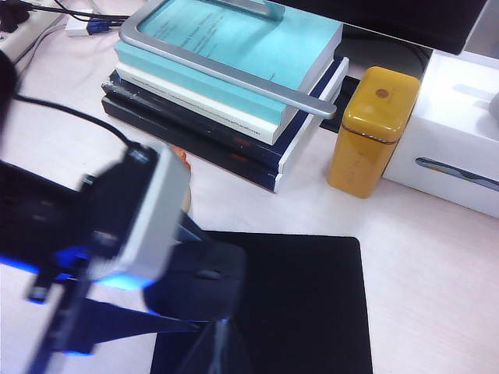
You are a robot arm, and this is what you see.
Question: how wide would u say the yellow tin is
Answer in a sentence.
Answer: The yellow tin has a width of 0.059 metres.

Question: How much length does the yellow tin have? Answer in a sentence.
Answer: The true length of the yellow tin, not its pixel size, is 0.152 metres.

